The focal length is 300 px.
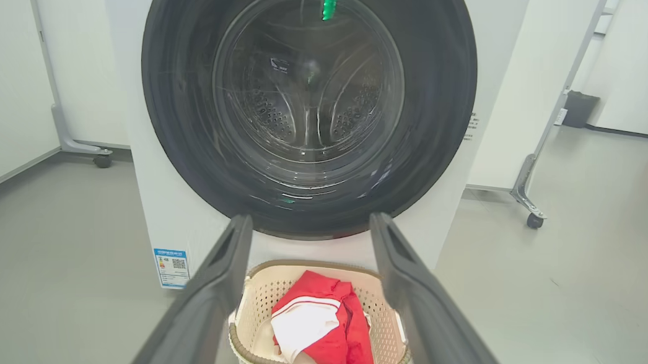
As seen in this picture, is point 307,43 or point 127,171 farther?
point 127,171

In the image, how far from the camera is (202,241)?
578 mm

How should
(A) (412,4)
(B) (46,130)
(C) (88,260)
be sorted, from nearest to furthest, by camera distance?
(A) (412,4), (C) (88,260), (B) (46,130)

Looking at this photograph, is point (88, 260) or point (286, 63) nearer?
point (286, 63)

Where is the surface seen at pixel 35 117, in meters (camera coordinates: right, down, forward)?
(-0.966, -0.219, 0.934)

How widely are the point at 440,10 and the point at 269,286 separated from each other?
51.7 centimetres

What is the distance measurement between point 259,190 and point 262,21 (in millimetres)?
260

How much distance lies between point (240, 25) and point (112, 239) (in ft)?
2.144

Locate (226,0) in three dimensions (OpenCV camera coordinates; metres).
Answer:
(-0.130, -0.243, 0.398)

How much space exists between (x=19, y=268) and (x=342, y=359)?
701 mm

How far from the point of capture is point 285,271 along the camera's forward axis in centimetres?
59.0

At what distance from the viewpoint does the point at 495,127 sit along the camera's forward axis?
115.4 cm

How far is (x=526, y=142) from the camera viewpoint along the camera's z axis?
117.8cm

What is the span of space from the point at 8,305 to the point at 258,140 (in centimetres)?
57.6

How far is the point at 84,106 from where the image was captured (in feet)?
3.311

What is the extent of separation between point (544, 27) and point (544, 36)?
27 millimetres

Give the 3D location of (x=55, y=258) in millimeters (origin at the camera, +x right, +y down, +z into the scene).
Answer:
(-616, 176, 640)

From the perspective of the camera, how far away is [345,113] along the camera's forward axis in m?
0.506

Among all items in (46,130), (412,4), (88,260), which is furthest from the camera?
(46,130)

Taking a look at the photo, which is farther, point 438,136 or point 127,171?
point 127,171

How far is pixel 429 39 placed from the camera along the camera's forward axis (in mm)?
410

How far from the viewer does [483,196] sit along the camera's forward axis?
1303 mm

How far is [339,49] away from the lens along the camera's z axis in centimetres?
46.2
